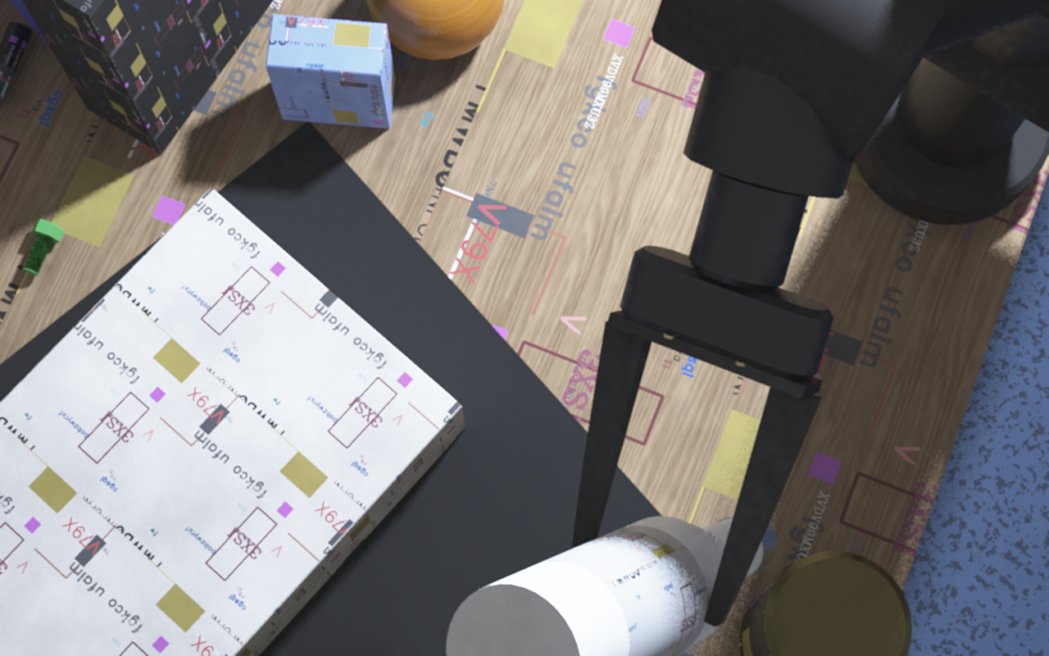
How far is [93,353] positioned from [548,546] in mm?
272

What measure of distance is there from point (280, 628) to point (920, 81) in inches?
18.15

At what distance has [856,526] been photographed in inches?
40.88

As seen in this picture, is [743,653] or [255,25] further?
[255,25]

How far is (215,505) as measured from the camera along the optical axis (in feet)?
3.204

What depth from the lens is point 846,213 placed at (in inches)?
42.76

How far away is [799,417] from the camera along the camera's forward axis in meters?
0.756

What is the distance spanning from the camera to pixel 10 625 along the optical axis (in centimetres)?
96.0

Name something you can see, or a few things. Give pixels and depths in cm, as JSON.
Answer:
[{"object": "bottle", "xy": [605, 596], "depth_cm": 72.1}]

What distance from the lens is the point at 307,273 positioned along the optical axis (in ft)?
3.314

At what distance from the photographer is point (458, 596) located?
1.026m

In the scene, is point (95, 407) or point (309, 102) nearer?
point (95, 407)

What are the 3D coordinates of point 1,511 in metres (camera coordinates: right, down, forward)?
(-0.277, 0.097, 0.975)

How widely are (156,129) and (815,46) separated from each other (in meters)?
0.485

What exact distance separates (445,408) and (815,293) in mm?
236

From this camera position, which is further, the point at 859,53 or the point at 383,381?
the point at 383,381

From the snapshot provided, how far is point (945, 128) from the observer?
101.2cm

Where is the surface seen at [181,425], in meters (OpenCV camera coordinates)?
(-0.184, 0.052, 0.988)
